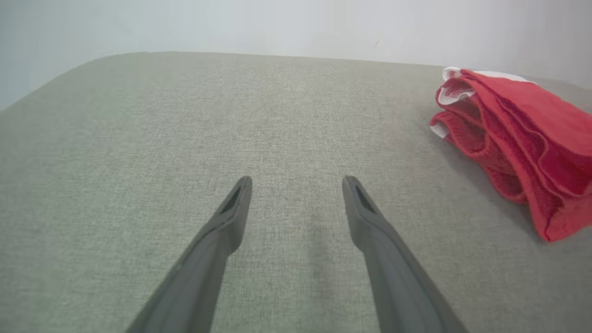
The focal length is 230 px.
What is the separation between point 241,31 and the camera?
522 millimetres

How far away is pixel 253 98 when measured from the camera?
0.26 m

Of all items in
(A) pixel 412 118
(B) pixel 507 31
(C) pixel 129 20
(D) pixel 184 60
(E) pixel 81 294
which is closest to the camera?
(E) pixel 81 294

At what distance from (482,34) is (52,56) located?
3.581ft

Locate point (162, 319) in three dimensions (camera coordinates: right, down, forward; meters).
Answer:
(-0.032, 0.034, 0.052)

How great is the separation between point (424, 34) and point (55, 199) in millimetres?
737

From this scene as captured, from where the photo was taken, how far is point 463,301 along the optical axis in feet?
0.44

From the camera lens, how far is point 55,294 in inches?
4.82

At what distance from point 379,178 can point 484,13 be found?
2.131 feet

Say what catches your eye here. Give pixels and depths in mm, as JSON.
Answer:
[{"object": "garment", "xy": [513, 139], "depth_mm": 160}]

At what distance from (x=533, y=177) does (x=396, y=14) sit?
52.8 centimetres

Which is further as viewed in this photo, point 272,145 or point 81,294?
point 272,145

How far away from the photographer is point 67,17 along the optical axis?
46.8 centimetres

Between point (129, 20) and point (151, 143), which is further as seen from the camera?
point (129, 20)

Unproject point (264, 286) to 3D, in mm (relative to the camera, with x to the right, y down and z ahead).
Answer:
(-19, 67, 135)

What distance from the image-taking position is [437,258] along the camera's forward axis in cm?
15.0

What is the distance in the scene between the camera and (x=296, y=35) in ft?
1.75

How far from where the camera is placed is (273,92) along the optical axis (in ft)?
0.88
